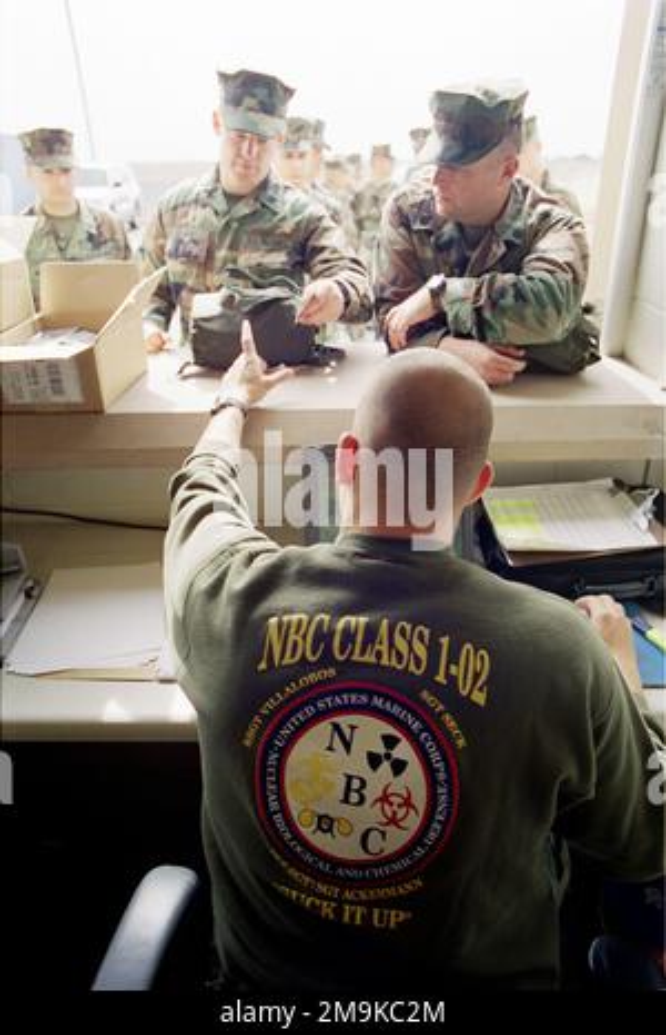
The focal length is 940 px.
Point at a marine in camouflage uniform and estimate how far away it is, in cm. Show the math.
Position in the image: (489, 258)
Endpoints: (434, 96), (529, 367)
Apparent span = √((529 − 434)² + (367 − 96)²) = 287 px
Real span ≈ 48.8 cm
Distance from the camera = focal length × real span / apparent span = 940 × 48.8 / 287 = 159.8 cm
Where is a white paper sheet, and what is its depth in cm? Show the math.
Position in the image: (94, 620)
Endpoints: (9, 656), (160, 596)
Apparent span = √((160 − 9)² + (656 − 596)²) = 162 px
Real span ≈ 28.9 cm
Distance from the camera = focal length × real span / apparent span = 940 × 28.9 / 162 = 167.7 cm
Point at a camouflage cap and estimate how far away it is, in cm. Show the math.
Position in the image: (473, 121)
Endpoints: (420, 156), (522, 87)
Apparent span = √((522 − 420)² + (156 − 87)²) = 123 px
Real span ≈ 19.5 cm
Distance from the camera = focal length × real span / apparent span = 940 × 19.5 / 123 = 149.0 cm
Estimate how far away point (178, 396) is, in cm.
163.3
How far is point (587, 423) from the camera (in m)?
1.601
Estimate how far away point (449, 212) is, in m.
1.608
